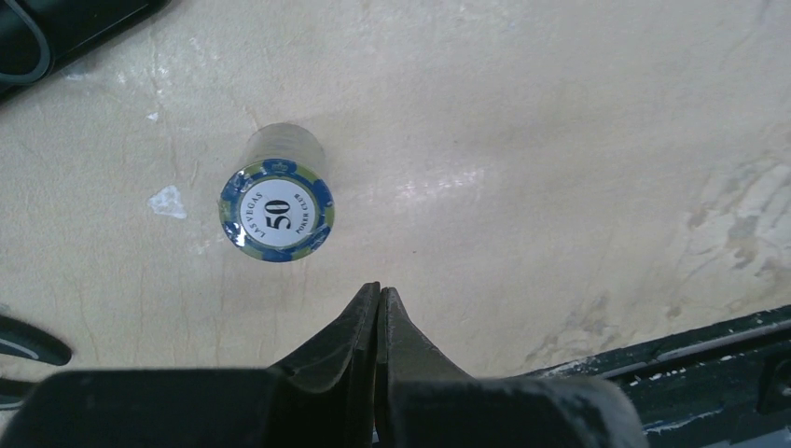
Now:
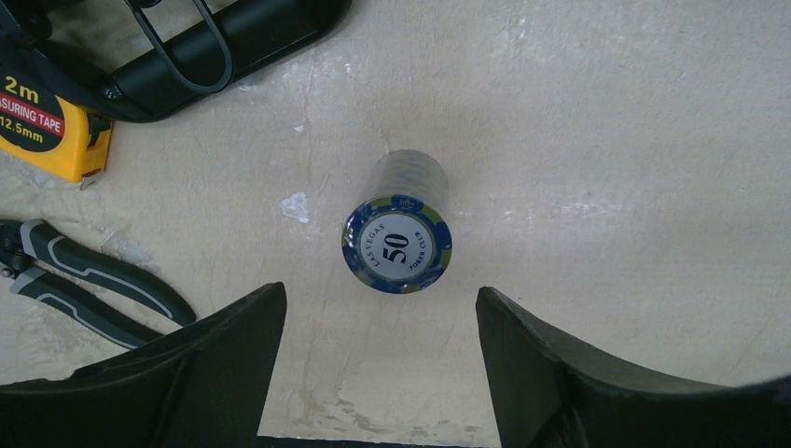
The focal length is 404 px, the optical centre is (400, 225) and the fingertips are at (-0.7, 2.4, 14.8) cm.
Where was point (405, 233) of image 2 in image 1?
[284, 198]
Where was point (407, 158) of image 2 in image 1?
[276, 130]
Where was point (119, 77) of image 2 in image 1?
out of view
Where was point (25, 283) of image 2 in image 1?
out of view
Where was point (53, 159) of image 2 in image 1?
out of view
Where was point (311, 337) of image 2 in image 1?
[215, 339]
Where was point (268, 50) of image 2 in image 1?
[93, 29]
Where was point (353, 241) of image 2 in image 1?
[233, 215]
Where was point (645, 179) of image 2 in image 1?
[499, 122]
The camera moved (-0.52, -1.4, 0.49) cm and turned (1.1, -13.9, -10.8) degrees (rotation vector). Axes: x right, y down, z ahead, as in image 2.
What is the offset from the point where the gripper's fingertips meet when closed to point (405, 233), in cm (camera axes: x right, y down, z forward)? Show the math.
Match in image 1: (284, 198)
Lens distortion: small
Corrected for the turn = (284, 198) rotated by (-1.1, 13.9, 10.8) degrees = (391, 195)
Shift in y = 195 − 233 = -38 px
Pixels from centre = 195 − 225 = -30 px
Depth = (focal length × move down − pixels from centre × move ahead) ÷ shift = (404 × (-1.4) − (-30) × 0.49) ÷ (-38) = (-565.6 − (-14.7)) ÷ (-38) = -550.9 ÷ (-38) = 14.5 cm
Right of the camera = (x − centre x) × depth ÷ focal length = (405 − 400) × 14.5 ÷ 404 = 0.2 cm
Down from the camera = (y − centre y) × depth ÷ focal length = (233 − 225) × 14.5 ÷ 404 = 0.3 cm
Offset = (right, down, depth) − fingertips = (0.2, 0.3, 14.5) − (-0.7, 2.4, 14.8) = (0.9, -2.1, -0.3) cm
Between the fingers? maybe
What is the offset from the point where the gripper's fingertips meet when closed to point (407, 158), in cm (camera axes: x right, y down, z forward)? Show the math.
Match in image 1: (276, 130)
Lens distortion: small
Corrected for the turn = (276, 130) rotated by (-1.1, 13.9, 10.8) degrees = (396, 130)
Shift in y = 130 − 158 = -28 px
Pixels from centre = 130 − 225 = -95 px
Depth = (focal length × move down − pixels from centre × move ahead) ÷ shift = (404 × (-1.4) − (-95) × 0.49) ÷ (-28) = (-565.6 − (-46.55)) ÷ (-28) = -519.05 ÷ (-28) = 18.5 cm
Right of the camera = (x − centre x) × depth ÷ focal length = (407 − 400) × 18.5 ÷ 404 = 0.3 cm
Down from the camera = (y − centre y) × depth ÷ focal length = (158 − 225) × 18.5 ÷ 404 = -3.1 cm
Offset = (right, down, depth) − fingertips = (0.3, -3.1, 18.5) − (-0.7, 2.4, 14.8) = (1.0, -5.5, 3.7) cm
Between the fingers? no
